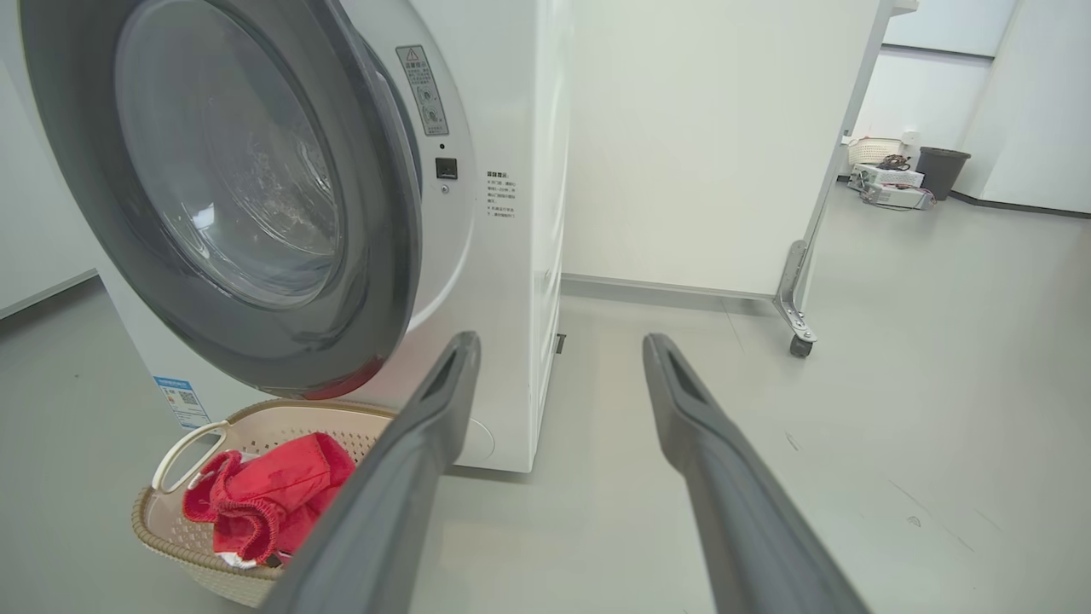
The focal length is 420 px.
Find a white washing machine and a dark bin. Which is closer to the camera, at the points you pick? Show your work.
White washing machine: at (262, 152), depth ≈ 44.1 cm
Dark bin: at (941, 163), depth ≈ 216.6 cm
Depths: 44.1 < 216.6
Closer: white washing machine
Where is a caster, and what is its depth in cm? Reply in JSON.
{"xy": [801, 346], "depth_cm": 89.4}
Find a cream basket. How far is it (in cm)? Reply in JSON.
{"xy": [278, 420], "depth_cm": 53.2}
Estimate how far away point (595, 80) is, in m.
0.820
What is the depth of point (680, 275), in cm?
101.8
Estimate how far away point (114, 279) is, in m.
0.488
